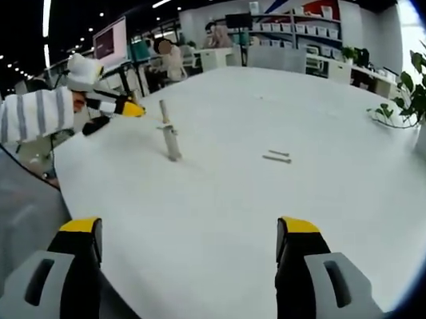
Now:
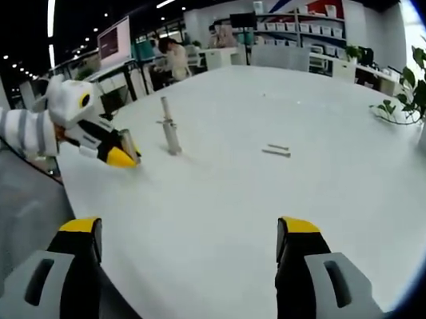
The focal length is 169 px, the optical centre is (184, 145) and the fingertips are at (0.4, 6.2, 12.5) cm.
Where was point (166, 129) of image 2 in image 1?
[166, 135]
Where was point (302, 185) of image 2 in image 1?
[302, 191]
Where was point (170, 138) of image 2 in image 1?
[170, 144]
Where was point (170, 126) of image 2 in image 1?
[171, 133]
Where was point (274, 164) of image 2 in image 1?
[274, 169]
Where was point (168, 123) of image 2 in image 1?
[168, 129]
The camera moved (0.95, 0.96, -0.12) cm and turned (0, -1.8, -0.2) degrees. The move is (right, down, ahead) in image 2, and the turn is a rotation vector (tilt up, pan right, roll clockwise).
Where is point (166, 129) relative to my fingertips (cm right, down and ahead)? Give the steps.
In image 1: (166, 135)
Lens distortion: small
Corrected for the turn = (166, 135) rotated by (0, 1.8, 0.2) degrees = (171, 135)
Disparity in y = 135 - 129 = 6 px, too small to triangulate
Depth: about 29.1 cm
Right of the camera = (x - centre x) * depth / focal length = (166 - 184) * 29.1 / 169 = -3.1 cm
Down from the camera = (y - centre y) * depth / focal length = (129 - 145) * 29.1 / 169 = -2.8 cm
Offset = (right, down, depth) - fingertips = (-3.1, -2.8, 29.1) - (0.4, 6.2, 12.5) = (-3.5, -9.0, 16.6) cm
Is that point where the fingertips would close? no
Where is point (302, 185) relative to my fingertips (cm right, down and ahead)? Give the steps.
In image 1: (302, 191)
Lens distortion: too large to triangulate
Depth: about 19.2 cm
Right of the camera: about 16.7 cm
Down from the camera: about 5.7 cm
Offset = (right, down, depth) - fingertips = (16.7, 5.7, 19.2) - (0.4, 6.2, 12.5) = (16.3, -0.5, 6.7) cm
Is that point where the fingertips would close? no
